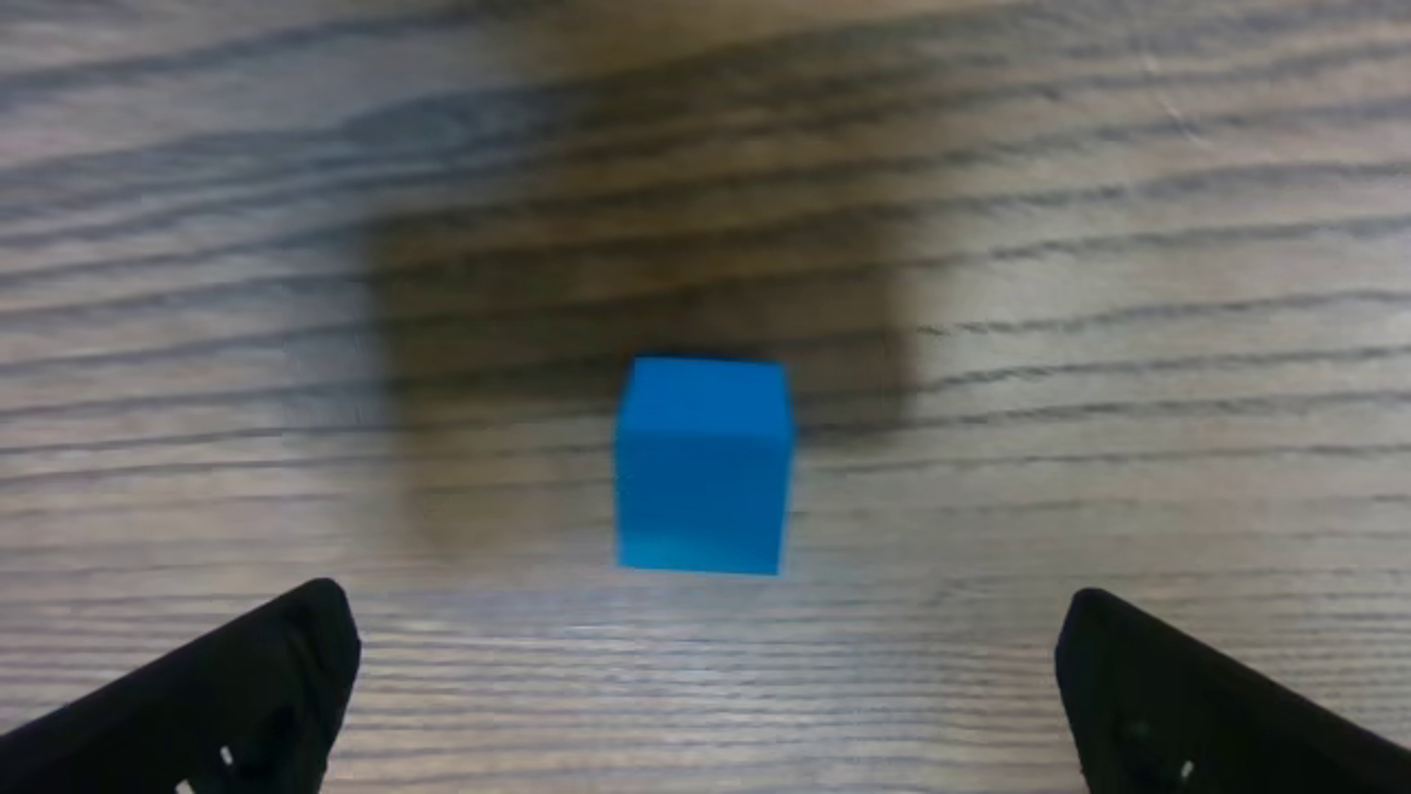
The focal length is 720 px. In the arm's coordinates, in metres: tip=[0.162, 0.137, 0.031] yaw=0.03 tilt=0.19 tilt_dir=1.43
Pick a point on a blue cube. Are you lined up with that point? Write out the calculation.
Blue cube: pixel (704, 468)
Spot straight below the gripper: (712, 552)
Offset right in the picture ≈ -0.001 m
Offset up in the picture ≈ 0.014 m
Picture right, in the arm's axes = (cos(yaw), sin(yaw)) = (cos(0.03), sin(0.03)) = (1.000, 0.030)
Picture up, in the arm's axes = (-sin(yaw), cos(yaw)) = (-0.030, 1.000)
Move = offset right × picture right + offset up × picture up = -0.001 × (1.000, 0.030) + 0.014 × (-0.030, 1.000) = (-0.001, 0.014) m
Goal = tip + move = (0.162, 0.137) + (-0.001, 0.014) = (0.161, 0.151) m
Distance to move = √((-0.001)² + 0.014²) = 0.014 m
Lined up (within 0.02 m)? 0.014 < 0.02, so yes
